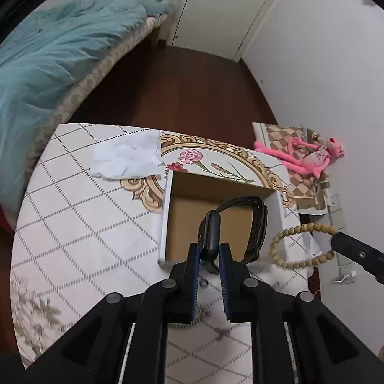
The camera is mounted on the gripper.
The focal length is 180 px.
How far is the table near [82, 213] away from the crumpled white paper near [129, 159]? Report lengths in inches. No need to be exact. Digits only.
5
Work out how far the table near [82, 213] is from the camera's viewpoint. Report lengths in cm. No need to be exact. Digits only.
25
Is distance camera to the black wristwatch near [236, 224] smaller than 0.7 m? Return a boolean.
true
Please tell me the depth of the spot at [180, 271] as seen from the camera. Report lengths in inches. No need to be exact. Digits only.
4
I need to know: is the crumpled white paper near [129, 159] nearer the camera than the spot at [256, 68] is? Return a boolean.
true
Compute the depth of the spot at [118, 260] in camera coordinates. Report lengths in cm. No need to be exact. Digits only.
24
